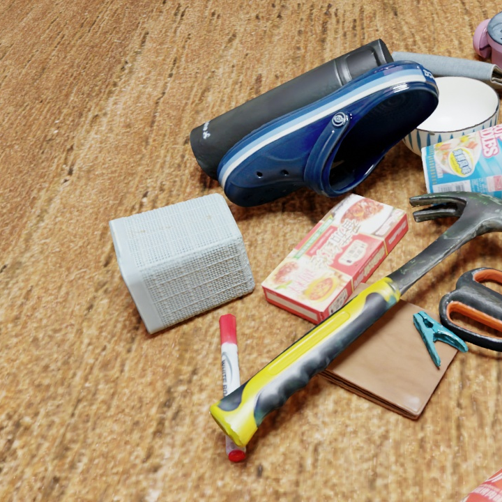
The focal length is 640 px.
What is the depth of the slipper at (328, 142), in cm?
67.1
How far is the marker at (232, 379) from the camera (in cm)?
55.1
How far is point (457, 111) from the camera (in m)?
0.694
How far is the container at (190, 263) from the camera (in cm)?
61.9
